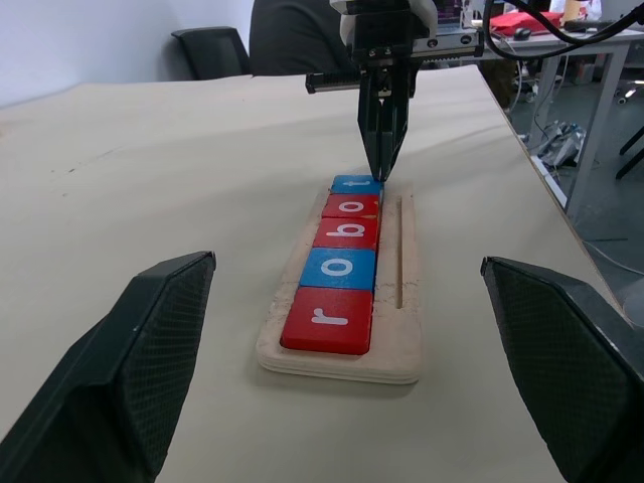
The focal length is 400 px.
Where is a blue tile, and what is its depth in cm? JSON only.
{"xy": [332, 267], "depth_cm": 16.8}
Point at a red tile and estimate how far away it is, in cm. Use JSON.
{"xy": [329, 319], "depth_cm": 14.2}
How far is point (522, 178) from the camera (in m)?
0.26
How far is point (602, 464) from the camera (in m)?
0.06
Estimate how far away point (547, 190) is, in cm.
24.7
